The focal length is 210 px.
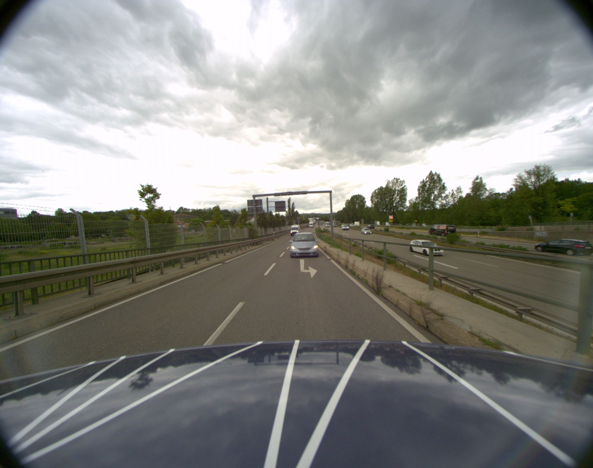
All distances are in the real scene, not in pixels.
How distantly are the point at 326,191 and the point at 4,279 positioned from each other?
93.1 ft

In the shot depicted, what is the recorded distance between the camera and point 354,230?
6846cm

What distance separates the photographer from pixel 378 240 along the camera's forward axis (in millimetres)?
36808

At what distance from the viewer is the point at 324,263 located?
10.9 meters

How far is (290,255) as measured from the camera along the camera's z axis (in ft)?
50.8

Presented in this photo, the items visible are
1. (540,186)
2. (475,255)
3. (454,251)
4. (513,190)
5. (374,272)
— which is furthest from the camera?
(513,190)

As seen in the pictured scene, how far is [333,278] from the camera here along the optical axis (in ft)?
24.4

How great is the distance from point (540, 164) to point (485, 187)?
14.5 metres

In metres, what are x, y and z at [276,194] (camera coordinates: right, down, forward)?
(-3.14, -6.09, 30.06)

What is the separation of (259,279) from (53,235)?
5.56m

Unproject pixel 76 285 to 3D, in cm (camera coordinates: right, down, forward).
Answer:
(-506, 114, 478)

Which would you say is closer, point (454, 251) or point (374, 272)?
point (374, 272)

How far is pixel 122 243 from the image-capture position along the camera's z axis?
724cm

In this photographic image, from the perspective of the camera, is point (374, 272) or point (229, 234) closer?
point (374, 272)

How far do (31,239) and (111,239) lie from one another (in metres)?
2.06

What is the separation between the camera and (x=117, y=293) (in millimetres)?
5957

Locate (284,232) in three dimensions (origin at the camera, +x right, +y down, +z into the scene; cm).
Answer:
(-354, -113, 5441)

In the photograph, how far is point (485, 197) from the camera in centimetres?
5529

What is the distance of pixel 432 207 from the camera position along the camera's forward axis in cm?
7076

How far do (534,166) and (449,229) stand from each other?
21.8m

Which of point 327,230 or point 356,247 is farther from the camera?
point 327,230

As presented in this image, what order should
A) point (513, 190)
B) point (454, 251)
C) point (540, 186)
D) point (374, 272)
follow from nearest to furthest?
point (374, 272) < point (454, 251) < point (540, 186) < point (513, 190)

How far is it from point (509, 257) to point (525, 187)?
37002mm
